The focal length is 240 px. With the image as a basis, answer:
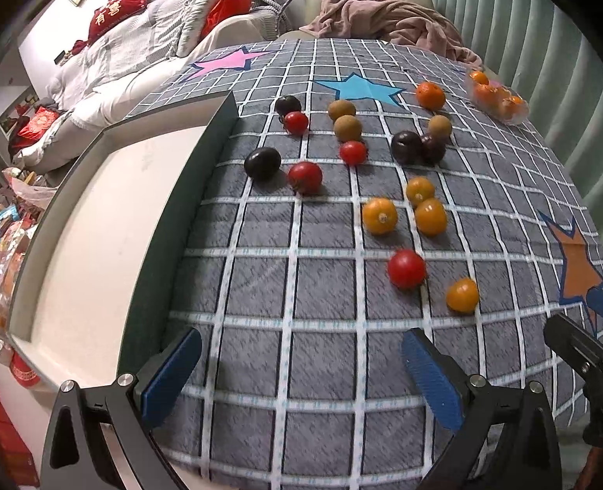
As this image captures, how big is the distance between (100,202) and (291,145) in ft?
0.681

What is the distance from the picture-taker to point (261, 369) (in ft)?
0.365

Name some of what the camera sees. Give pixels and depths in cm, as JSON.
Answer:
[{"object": "white tray", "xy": [102, 235], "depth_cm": 16.2}, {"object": "red tomato", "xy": [305, 177], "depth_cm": 15.5}, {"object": "dark plum", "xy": [262, 163], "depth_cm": 16.4}]

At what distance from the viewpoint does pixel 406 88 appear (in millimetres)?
270

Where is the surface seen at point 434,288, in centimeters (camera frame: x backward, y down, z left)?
(-12.7, 2.5, -8.0)

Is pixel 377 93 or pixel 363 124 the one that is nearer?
pixel 363 124

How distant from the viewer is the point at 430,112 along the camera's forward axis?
0.234 m

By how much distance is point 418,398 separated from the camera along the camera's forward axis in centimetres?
9.6

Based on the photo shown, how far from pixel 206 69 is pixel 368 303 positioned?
521mm

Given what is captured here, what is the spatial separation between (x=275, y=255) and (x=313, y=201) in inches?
1.87

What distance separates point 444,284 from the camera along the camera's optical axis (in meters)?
0.128

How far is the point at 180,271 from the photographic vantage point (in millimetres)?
142

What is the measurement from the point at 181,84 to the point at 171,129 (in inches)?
8.43

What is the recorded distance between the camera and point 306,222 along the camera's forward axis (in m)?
0.155

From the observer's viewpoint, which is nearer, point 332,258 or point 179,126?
point 332,258

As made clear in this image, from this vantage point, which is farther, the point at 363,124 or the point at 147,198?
the point at 363,124

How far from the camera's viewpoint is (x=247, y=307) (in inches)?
5.09

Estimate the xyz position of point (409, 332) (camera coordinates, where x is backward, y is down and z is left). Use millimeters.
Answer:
(-100, 41, -51)
